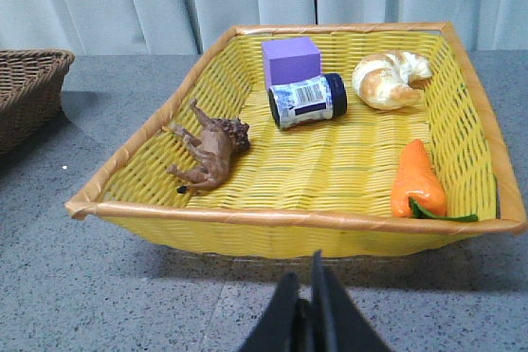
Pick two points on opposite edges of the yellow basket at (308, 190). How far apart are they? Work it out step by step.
Actual size ≈ 30.0 cm
Edges: (124, 144), (501, 137)
Size in pixels = √((501 - 124)² + (144 - 137)²) = 377 px
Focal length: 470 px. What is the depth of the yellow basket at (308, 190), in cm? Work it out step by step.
Distance = focal length · actual size / size in pixels = 470 · 30.0 / 377 = 37.4 cm
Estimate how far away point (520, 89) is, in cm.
58.2
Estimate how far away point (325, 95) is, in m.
0.491
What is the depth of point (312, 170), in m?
0.441
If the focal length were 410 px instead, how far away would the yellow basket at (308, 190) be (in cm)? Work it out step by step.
Distance = focal length · actual size / size in pixels = 410 · 30.0 / 377 = 32.6 cm
